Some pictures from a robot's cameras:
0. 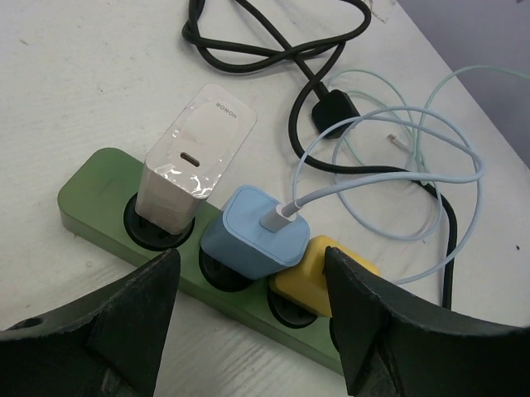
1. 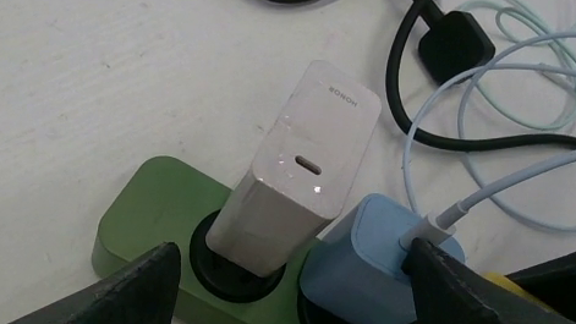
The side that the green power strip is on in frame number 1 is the left.
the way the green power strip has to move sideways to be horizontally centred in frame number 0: right.
